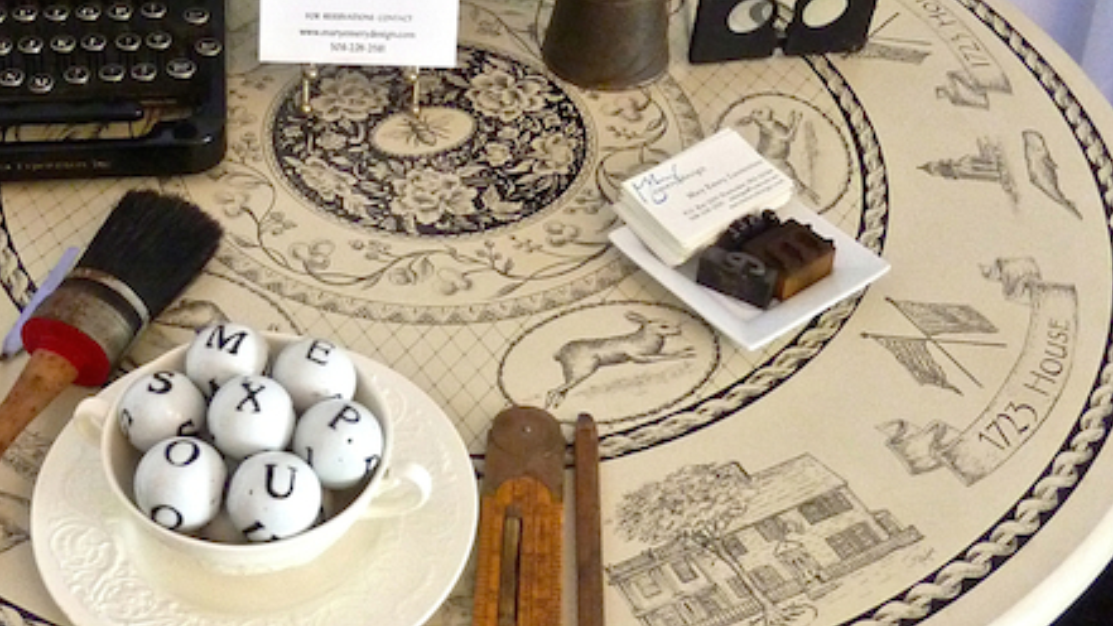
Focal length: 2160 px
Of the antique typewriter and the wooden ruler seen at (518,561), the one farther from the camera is the antique typewriter.
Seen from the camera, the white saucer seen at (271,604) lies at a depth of 1080mm.
